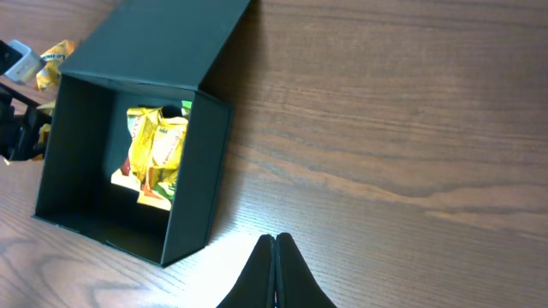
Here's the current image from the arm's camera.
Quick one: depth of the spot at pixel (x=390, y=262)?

28.5 centimeters, roughly.

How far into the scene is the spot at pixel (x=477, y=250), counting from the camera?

The spot at pixel (x=477, y=250) sits about 26.3 centimeters away.

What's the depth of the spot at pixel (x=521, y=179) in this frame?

I'd estimate 25.7 centimeters.

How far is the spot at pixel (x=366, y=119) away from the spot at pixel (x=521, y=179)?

approx 15.0 centimeters

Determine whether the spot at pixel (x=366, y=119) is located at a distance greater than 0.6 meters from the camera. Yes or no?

no

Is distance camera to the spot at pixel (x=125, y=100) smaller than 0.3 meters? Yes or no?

no

